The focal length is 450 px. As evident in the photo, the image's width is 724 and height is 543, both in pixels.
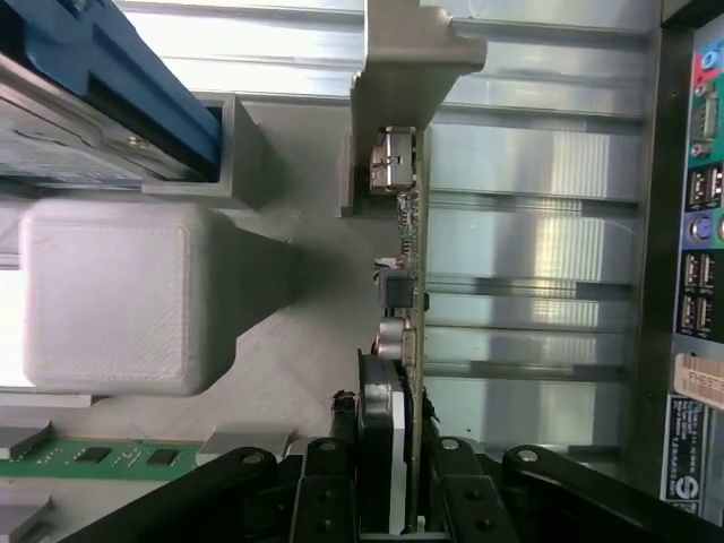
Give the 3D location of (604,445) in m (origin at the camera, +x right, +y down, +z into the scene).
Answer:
(0.116, 0.080, 0.209)

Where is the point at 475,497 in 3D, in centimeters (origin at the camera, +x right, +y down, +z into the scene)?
(2.2, 4.2, 8.4)

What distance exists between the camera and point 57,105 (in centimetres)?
8.7

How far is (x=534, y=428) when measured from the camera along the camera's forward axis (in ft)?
0.686

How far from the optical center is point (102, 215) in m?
0.060

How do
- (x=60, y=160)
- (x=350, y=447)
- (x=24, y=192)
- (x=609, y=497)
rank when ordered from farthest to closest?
(x=24, y=192), (x=60, y=160), (x=350, y=447), (x=609, y=497)

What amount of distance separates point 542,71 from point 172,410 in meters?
0.229

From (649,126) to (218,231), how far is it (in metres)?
0.206

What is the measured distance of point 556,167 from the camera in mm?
206

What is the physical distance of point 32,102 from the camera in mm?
85

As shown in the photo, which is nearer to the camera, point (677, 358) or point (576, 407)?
point (677, 358)

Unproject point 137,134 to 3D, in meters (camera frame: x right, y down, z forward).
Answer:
(-0.054, -0.035, 0.107)

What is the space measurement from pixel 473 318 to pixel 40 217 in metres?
0.178

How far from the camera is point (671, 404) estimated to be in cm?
19.3

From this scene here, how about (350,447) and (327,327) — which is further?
(327,327)

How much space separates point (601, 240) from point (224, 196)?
169 mm

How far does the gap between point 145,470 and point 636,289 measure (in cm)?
22.5

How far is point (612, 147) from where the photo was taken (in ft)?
0.674

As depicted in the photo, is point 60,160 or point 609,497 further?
point 60,160

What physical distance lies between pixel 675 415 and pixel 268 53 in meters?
0.243

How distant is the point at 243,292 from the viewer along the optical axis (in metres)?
0.083

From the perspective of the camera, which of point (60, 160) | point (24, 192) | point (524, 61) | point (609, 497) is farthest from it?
point (524, 61)

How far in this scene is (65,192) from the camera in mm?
190
